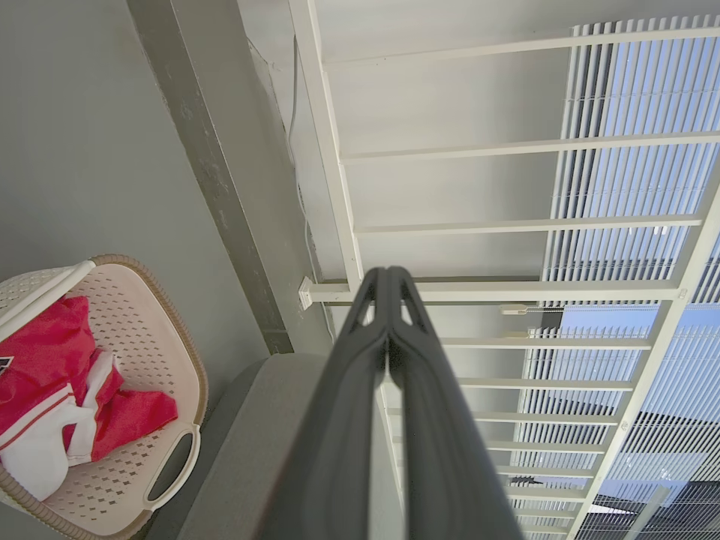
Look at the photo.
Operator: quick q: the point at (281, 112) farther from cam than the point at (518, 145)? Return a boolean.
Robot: True
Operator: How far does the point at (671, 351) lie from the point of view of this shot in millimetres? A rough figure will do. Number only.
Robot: 1091
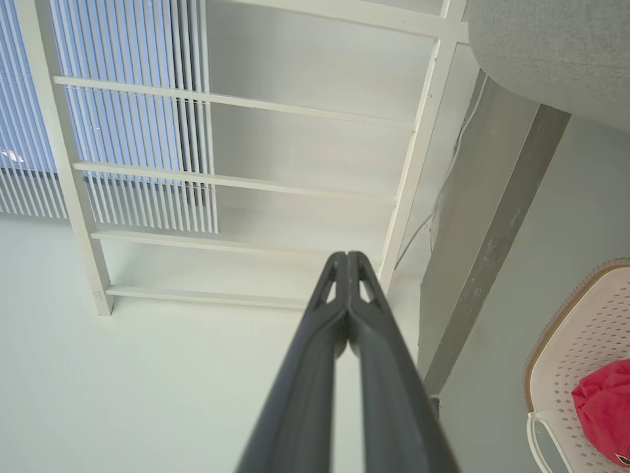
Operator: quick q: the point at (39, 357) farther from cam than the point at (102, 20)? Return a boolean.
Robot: True
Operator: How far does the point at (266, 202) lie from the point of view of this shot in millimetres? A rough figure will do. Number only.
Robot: 1114
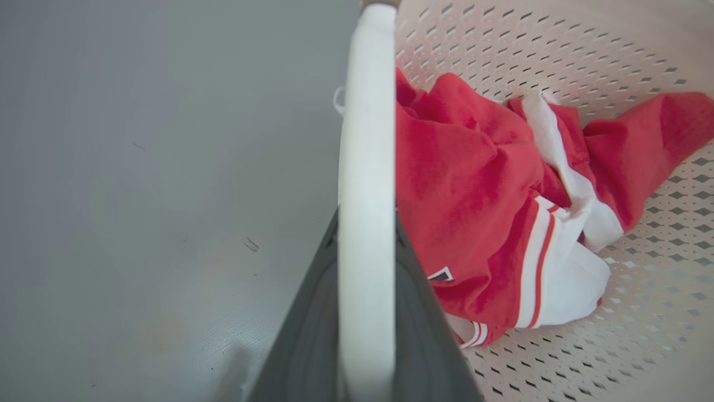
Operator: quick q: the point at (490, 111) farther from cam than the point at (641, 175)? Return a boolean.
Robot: False
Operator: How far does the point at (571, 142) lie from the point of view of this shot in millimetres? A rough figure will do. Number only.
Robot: 201
